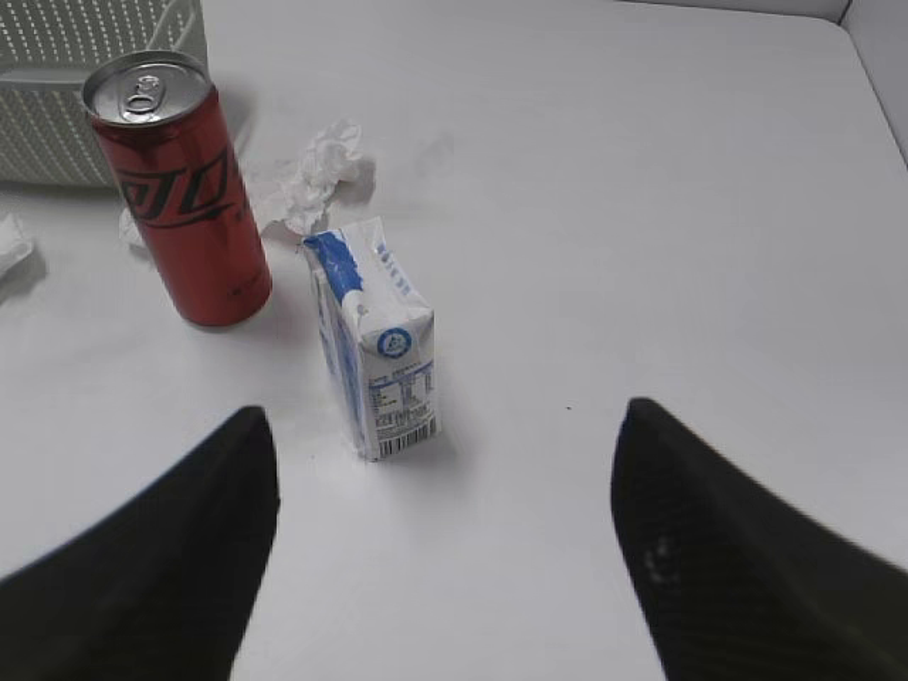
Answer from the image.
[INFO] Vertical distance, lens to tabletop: 318 mm
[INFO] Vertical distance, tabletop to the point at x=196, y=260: 58 mm
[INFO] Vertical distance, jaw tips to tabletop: 208 mm
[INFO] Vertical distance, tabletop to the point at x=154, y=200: 99 mm
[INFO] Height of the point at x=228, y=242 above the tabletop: 62 mm
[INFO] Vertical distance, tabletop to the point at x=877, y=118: 0 mm
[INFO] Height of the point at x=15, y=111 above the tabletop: 79 mm
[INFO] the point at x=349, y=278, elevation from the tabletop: 102 mm
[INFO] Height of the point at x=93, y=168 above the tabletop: 35 mm
